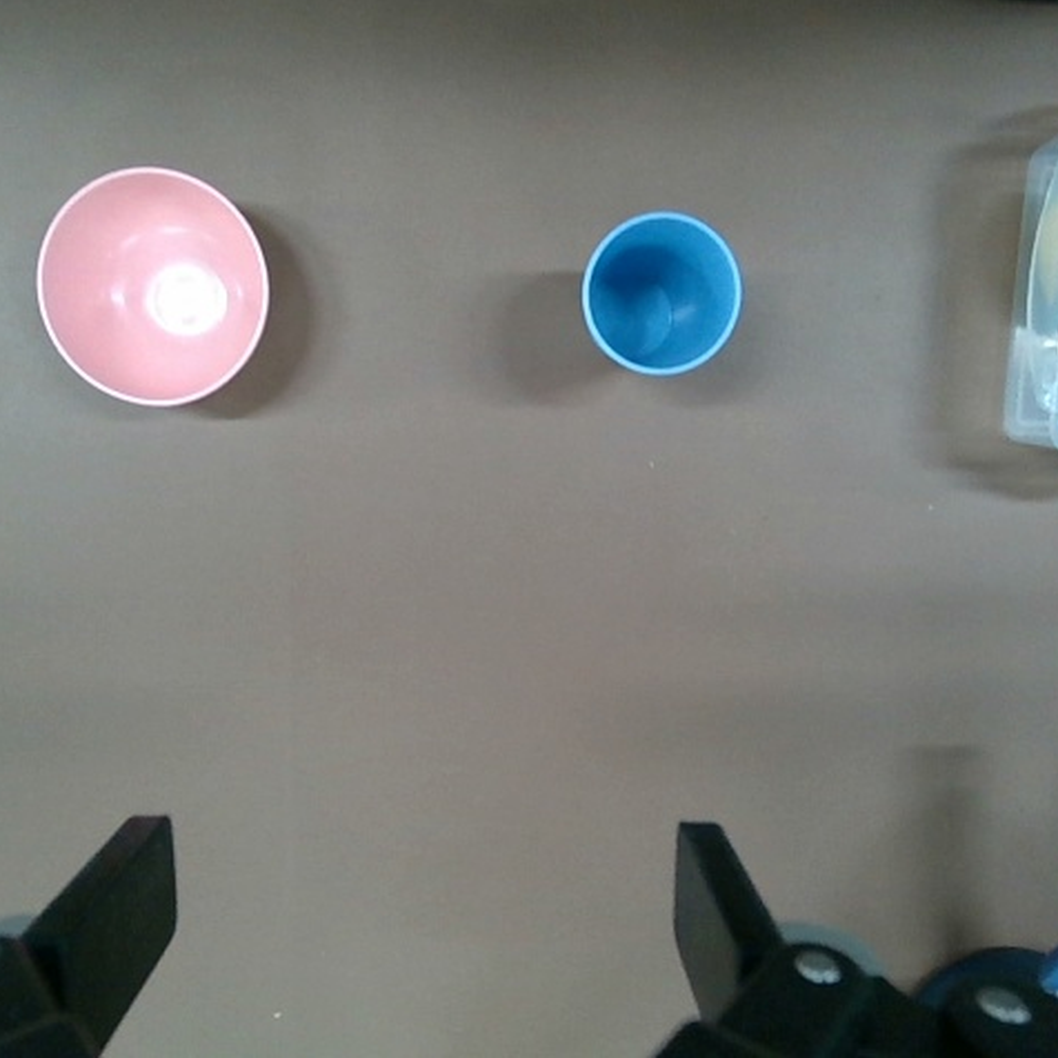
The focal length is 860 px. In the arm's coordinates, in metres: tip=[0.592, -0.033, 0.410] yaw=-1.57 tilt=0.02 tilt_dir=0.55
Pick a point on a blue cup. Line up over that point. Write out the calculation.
Blue cup: pixel (665, 278)
Where the gripper would land: (473, 555)
Error right in the picture ≈ 0.120 m
Error up in the picture ≈ 0.171 m
Picture right, in the arm's axes = (cos(yaw), sin(yaw)) = (cos(-1.57), sin(-1.57)) = (0.001, -1.000)
Picture up, in the arm's axes = (-sin(yaw), cos(yaw)) = (1.000, 0.001)
Move = error right × picture right + error up × picture up = 0.120 × (0.001, -1.000) + 0.171 × (1.000, 0.001) = (0.171, -0.120) m
Goal = tip + move = (0.592, -0.033) + (0.171, -0.120) = (0.763, -0.153) m
Length of the move = √(0.171² + (-0.120)²) = 0.209 m
Lined up already (within 0.02 m)? 0.209 ≥ 0.02, so no
